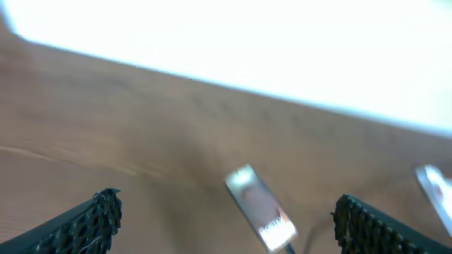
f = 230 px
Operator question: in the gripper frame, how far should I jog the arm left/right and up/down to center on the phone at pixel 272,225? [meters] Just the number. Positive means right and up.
(0.085, -0.290)
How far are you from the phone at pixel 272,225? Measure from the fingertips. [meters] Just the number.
0.386
